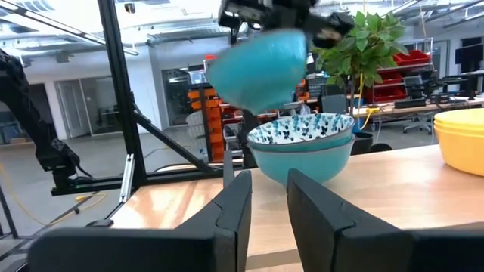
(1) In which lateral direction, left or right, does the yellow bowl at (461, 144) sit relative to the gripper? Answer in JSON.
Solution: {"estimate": "right"}
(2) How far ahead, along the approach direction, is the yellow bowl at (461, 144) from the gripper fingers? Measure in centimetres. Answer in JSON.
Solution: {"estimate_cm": 14.8}
